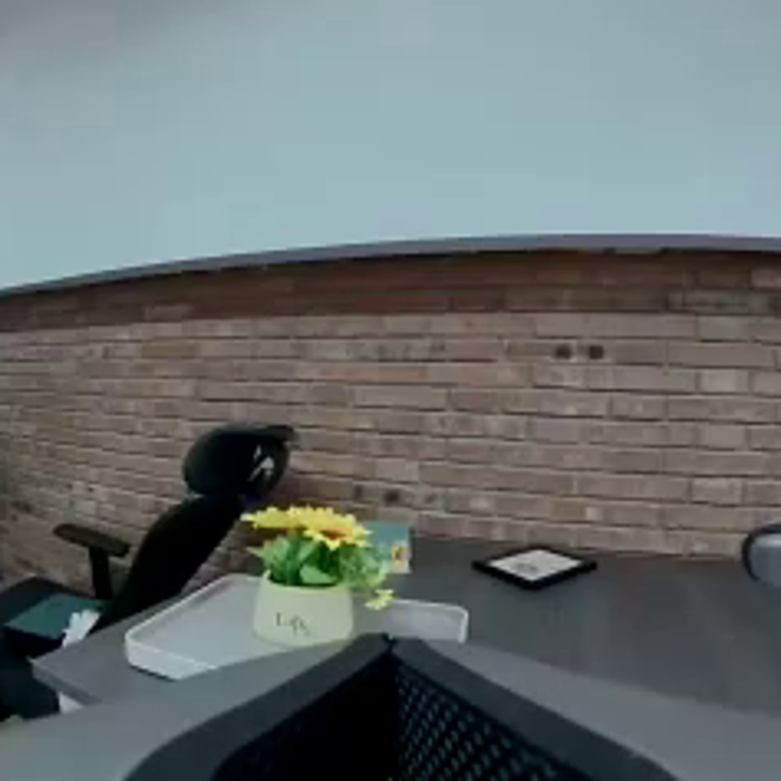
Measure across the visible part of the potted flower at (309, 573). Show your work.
True size ≈ 15.2 cm
Endpoints: (264, 578), (385, 567)
Size in the image = √((385 - 264)² + (578 - 567)²) = 121 px
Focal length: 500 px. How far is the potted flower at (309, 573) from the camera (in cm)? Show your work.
Distance = focal length · true size / size in the image = 500 · 15.2 / 121 = 62.8 cm
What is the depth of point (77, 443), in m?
1.510
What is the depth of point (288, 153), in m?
1.118
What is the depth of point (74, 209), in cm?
135.3
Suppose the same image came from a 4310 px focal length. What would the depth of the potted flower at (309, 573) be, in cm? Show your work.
Distance = focal length · true size / size in the image = 4310 · 15.2 / 121 = 541.4 cm
